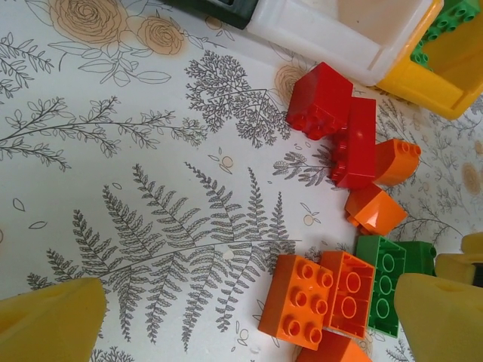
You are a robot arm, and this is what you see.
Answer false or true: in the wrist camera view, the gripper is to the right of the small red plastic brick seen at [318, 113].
false

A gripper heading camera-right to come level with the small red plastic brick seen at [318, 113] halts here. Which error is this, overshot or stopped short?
stopped short

